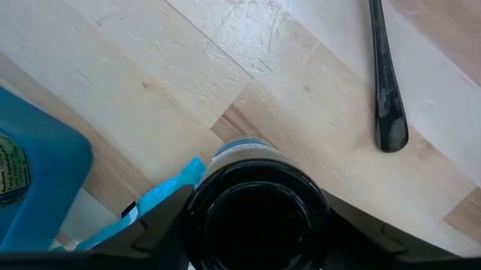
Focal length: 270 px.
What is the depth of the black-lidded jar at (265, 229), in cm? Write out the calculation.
Physical size ≈ 4.3 cm
Edge pixels: (196, 187), (321, 264)
Size in the image = sqrt((321 - 196)^2 + (264 - 187)^2) = 147 px
Distance from the camera = focal length * physical size / size in the image = 270 * 4.3 / 147 = 7.9 cm
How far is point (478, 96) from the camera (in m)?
0.169
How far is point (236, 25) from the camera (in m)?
0.171
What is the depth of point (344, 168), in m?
0.179
